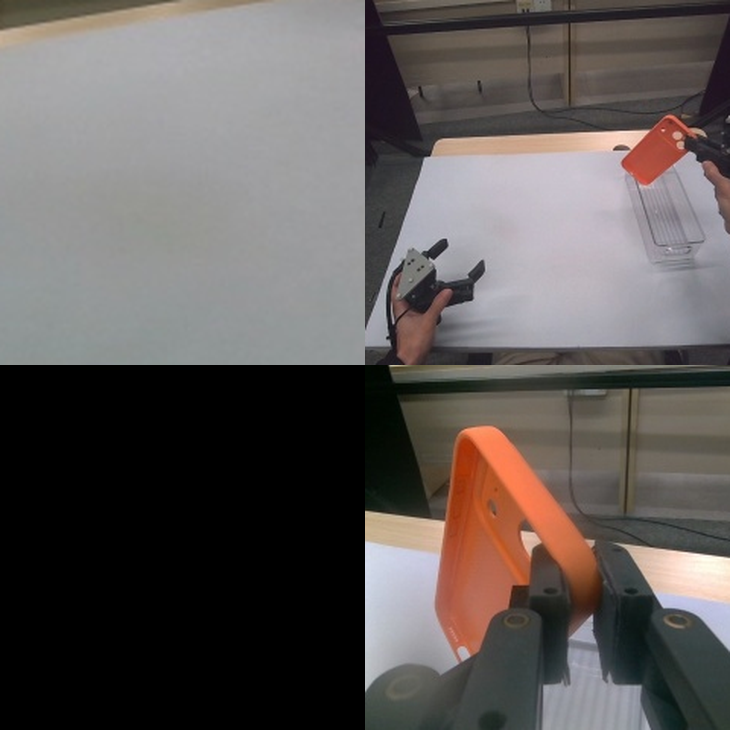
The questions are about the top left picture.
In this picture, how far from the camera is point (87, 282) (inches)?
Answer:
8.4 inches
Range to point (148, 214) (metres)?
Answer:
0.250 metres
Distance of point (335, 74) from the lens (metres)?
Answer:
0.385 metres
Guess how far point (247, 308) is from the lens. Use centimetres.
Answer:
20.6 centimetres
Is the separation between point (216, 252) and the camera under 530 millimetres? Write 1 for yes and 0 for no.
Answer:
1
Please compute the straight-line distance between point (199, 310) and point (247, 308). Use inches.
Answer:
0.7 inches
